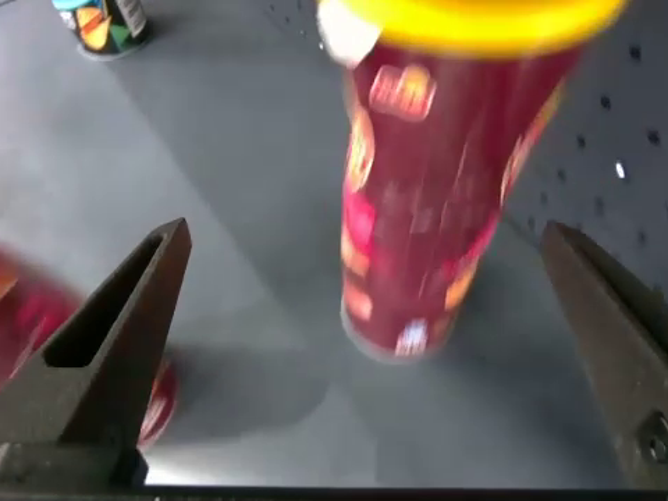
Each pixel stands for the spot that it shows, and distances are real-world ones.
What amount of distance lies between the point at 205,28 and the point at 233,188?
186 millimetres

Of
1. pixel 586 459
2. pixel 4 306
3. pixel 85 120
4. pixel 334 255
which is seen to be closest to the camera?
pixel 4 306

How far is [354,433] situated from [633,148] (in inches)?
7.33

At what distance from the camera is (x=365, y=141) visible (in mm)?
118

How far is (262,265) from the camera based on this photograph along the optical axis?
284 millimetres

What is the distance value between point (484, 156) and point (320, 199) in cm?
20.3

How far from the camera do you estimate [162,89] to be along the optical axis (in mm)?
369

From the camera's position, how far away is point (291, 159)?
0.33 metres

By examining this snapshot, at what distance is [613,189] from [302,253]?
0.558 ft

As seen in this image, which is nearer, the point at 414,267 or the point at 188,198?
the point at 414,267

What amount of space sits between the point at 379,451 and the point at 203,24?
381 millimetres

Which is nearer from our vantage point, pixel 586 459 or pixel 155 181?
pixel 586 459

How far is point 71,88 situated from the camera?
0.38 m

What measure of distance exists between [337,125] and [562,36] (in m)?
0.27

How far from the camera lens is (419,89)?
0.09 meters

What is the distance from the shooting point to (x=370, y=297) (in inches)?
7.79

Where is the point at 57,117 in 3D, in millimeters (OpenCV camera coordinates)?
(-220, -106, 359)

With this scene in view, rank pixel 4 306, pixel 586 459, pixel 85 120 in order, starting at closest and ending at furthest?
pixel 4 306 → pixel 586 459 → pixel 85 120

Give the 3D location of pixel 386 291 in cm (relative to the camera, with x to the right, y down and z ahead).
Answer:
(2.1, 1.7, 18.6)

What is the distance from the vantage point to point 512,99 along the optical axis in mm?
96

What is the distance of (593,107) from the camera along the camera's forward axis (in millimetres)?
208

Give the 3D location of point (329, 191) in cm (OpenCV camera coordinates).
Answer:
(-0.4, -4.0, 31.1)
